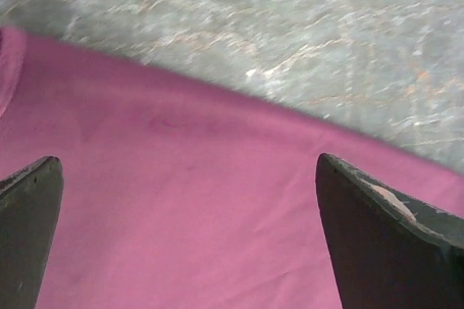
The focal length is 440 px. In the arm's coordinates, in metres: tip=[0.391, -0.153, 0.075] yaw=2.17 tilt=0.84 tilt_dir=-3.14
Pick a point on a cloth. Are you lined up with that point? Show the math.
Cloth: pixel (190, 272)
Where the gripper would land, going straight down: (113, 127)
Gap right in the image ~ 0.043 m
Gap up in the image ~ -0.091 m
Image right, in the arm's axes = (cos(yaw), sin(yaw)) = (cos(2.17), sin(2.17)) = (-0.564, 0.826)
Image up, in the arm's axes = (-sin(yaw), cos(yaw)) = (-0.826, -0.564)
Move = gap right * image right + gap up * image up = 0.043 * (-0.564, 0.826) + (-0.091) * (-0.826, -0.564) = (0.051, 0.087) m
Goal = tip + move = (0.391, -0.153) + (0.051, 0.087) = (0.442, -0.066) m
Distance to move = sqrt(0.051**2 + 0.087**2) = 0.101 m
Lined up (within 0.02 m)? 0.101 >= 0.02, so no
